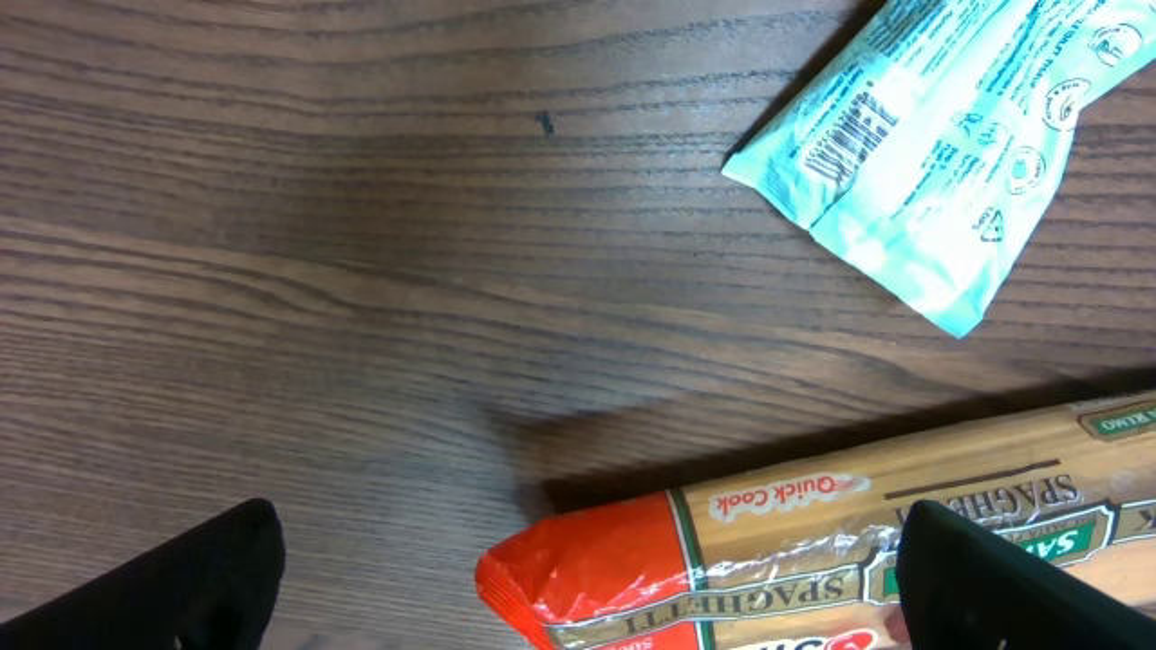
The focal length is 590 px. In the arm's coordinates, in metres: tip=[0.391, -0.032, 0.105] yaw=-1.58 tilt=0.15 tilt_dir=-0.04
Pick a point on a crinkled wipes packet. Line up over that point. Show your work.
Crinkled wipes packet: at (909, 159)
Where the gripper would land: (576, 325)
Offset right in the picture ≈ 0.089 m
Offset up in the picture ≈ 0.058 m
Picture right, in the arm's axes = (cos(yaw), sin(yaw)) = (cos(-1.58), sin(-1.58)) = (-0.009, -1.000)
Picture up, in the arm's axes = (-sin(yaw), cos(yaw)) = (1.000, -0.009)
Move = offset right × picture right + offset up × picture up = 0.089 × (-0.009, -1.000) + 0.058 × (1.000, -0.009) = (0.057, -0.090) m
New position = tip + move = (0.391, -0.032) + (0.057, -0.090) = (0.448, -0.122) m
Length of the move = √(0.057² + (-0.090)²) = 0.107 m
Lined up to begin with (within 0.02 m)? 0.107 ≥ 0.02, so no
